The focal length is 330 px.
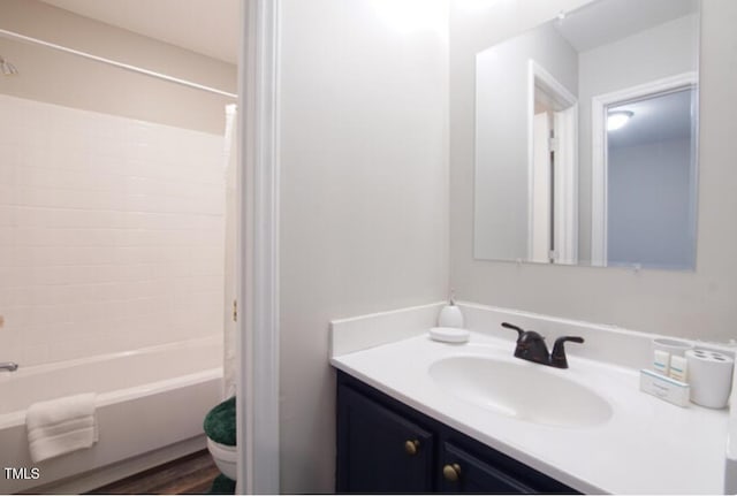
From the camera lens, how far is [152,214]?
223 centimetres

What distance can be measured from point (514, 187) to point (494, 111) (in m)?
0.31

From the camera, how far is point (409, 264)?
1262mm

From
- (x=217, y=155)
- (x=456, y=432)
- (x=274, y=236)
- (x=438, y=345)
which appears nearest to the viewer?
(x=456, y=432)

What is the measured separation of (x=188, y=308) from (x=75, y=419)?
992mm

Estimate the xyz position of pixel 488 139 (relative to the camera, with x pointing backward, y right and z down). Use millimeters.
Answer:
(-1290, 474, -426)

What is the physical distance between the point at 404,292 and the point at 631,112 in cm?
90

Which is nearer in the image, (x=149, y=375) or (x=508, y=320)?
(x=508, y=320)

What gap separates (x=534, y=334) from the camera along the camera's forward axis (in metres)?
1.03

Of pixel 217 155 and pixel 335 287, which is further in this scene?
pixel 217 155

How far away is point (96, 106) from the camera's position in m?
2.02

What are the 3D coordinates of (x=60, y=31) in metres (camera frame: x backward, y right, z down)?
(-1.90, -1.78, -1.25)

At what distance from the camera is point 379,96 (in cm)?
116

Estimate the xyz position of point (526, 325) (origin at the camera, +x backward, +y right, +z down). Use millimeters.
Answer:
(-1151, 557, 271)

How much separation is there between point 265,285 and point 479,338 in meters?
0.82

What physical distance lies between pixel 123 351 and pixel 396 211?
2088 millimetres

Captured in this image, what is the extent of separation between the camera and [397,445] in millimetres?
832

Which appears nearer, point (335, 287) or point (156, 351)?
point (335, 287)

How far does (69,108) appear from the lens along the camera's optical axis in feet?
6.36

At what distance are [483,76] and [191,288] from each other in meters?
2.28

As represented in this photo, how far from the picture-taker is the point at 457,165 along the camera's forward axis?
138 centimetres

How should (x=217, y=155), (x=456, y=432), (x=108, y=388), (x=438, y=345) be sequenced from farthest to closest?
(x=217, y=155)
(x=108, y=388)
(x=438, y=345)
(x=456, y=432)

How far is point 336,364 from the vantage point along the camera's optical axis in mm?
1016
